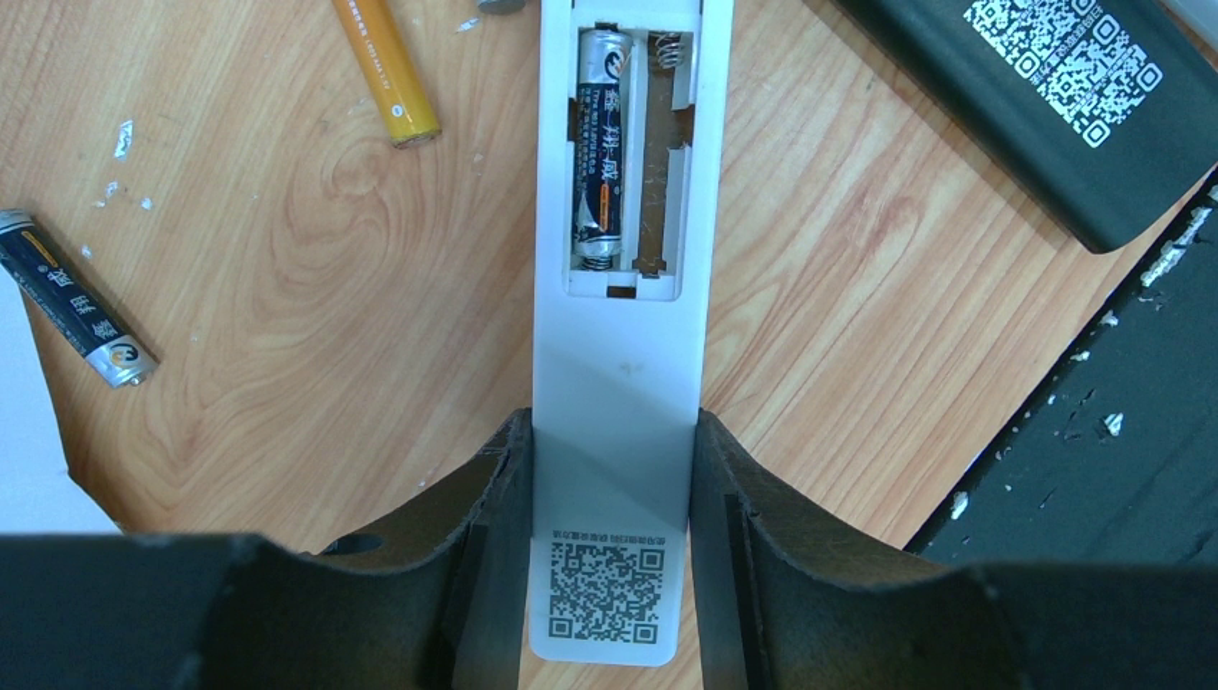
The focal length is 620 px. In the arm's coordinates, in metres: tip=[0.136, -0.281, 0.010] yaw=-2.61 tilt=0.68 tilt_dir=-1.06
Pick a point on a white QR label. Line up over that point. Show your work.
White QR label: at (1059, 39)
Where the gripper would land: (614, 423)
Gap right in the image ~ 0.087 m
Gap up in the image ~ 0.085 m
Image right, in the arm's axes = (cos(yaw), sin(yaw)) = (cos(-2.61), sin(-2.61)) = (-0.862, -0.507)
Image up, in the arm's axes = (-sin(yaw), cos(yaw)) = (0.507, -0.862)
Move = gap right * image right + gap up * image up = 0.087 * (-0.862, -0.507) + 0.085 * (0.507, -0.862) = (-0.032, -0.117) m
Target = tip + move = (0.136, -0.281) + (-0.032, -0.117) = (0.104, -0.398) m
Length of the move = sqrt((-0.032)**2 + (-0.117)**2) = 0.121 m
Lined up before moving (within 0.02 m)? 0.121 >= 0.02, so no
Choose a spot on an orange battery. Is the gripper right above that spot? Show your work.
Orange battery: at (408, 115)
Where the gripper would land: (614, 423)
Gap right in the image ~ -0.043 m
Gap up in the image ~ 0.068 m
Image right, in the arm's axes = (cos(yaw), sin(yaw)) = (cos(-2.61), sin(-2.61)) = (-0.862, -0.507)
Image up, in the arm's axes = (-sin(yaw), cos(yaw)) = (0.507, -0.862)
Move = gap right * image right + gap up * image up = -0.043 * (-0.862, -0.507) + 0.068 * (0.507, -0.862) = (0.072, -0.037) m
Target = tip + move = (0.136, -0.281) + (0.072, -0.037) = (0.208, -0.318) m
Length of the move = sqrt(0.072**2 + (-0.037)**2) = 0.081 m
Lined up (within 0.02 m)? 0.081 >= 0.02, so no
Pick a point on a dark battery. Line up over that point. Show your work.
Dark battery: at (32, 259)
Where the gripper would land: (614, 423)
Gap right in the image ~ -0.124 m
Gap up in the image ~ 0.038 m
Image right, in the arm's axes = (cos(yaw), sin(yaw)) = (cos(-2.61), sin(-2.61)) = (-0.862, -0.507)
Image up, in the arm's axes = (-sin(yaw), cos(yaw)) = (0.507, -0.862)
Move = gap right * image right + gap up * image up = -0.124 * (-0.862, -0.507) + 0.038 * (0.507, -0.862) = (0.126, 0.030) m
Target = tip + move = (0.136, -0.281) + (0.126, 0.030) = (0.262, -0.251) m
Length of the move = sqrt(0.126**2 + 0.030**2) = 0.130 m
Lined up before moving (within 0.02 m)? 0.130 >= 0.02, so no
